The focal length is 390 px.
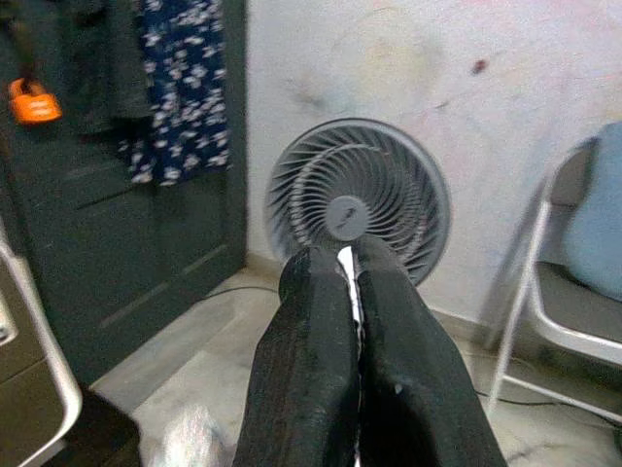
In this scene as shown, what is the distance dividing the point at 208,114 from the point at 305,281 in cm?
111.2

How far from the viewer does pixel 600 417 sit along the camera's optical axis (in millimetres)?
1022

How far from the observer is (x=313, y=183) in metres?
0.558

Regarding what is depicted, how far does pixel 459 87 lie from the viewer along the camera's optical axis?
1.073 m

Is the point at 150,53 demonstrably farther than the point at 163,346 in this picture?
No

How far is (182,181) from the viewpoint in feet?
3.452

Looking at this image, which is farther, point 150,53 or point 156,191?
point 156,191

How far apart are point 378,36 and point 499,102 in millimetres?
378

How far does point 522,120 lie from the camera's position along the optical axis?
103.6 cm

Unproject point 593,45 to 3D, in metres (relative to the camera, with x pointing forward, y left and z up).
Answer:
(0.928, -0.660, 0.428)

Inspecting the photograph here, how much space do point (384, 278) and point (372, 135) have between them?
1.530 feet

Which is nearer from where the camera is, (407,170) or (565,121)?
(407,170)

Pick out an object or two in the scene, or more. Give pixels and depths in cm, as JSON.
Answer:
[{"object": "thin white scrap", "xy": [350, 283], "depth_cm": 7.9}]

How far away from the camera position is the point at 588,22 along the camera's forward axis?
36.20 inches

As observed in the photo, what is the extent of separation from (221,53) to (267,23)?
265mm

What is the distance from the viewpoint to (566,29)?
939 millimetres

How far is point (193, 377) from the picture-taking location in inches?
41.91

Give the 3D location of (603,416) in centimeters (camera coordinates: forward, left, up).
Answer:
(102.2, -75.1, -48.3)
